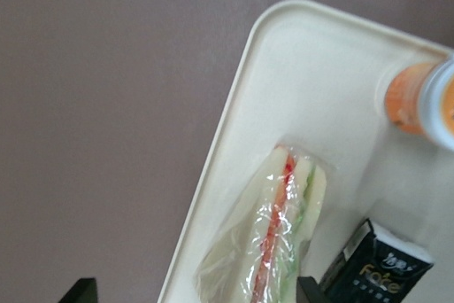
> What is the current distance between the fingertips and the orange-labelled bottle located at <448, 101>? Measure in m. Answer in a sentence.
The gap between the jaw tips and the orange-labelled bottle located at <448, 101> is about 0.153 meters.
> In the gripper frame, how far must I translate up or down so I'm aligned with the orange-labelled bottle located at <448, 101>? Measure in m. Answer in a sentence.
The gripper's vertical error to the orange-labelled bottle located at <448, 101>, expressed in its own frame, is 0.082 meters up.
